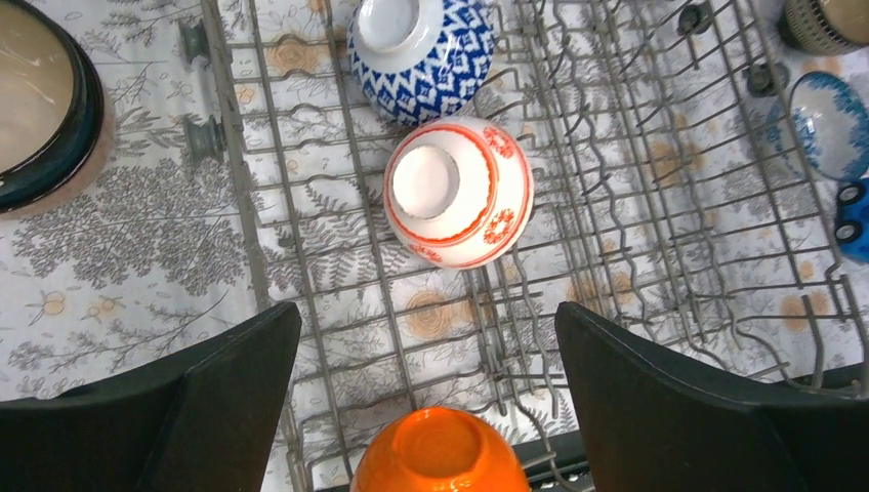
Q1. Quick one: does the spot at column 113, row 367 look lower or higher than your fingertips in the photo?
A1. Lower.

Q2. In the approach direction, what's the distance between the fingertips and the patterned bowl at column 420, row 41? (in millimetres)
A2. 211 mm.

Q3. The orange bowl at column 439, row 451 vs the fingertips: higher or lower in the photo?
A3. Lower.

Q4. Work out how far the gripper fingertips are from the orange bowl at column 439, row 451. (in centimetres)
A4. 13.8 cm.

